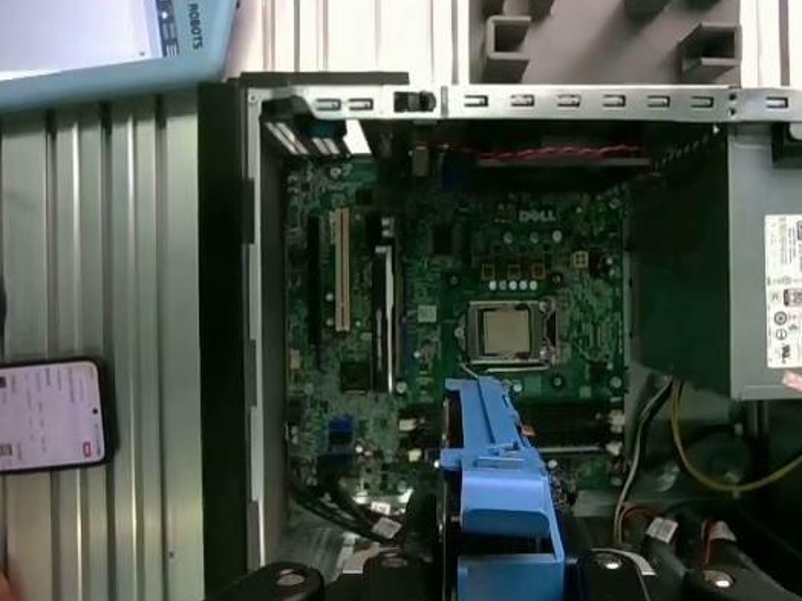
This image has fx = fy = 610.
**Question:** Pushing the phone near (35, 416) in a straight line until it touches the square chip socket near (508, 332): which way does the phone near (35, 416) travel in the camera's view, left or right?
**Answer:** right

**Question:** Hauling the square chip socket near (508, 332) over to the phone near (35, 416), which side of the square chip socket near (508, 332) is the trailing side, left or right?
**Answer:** right

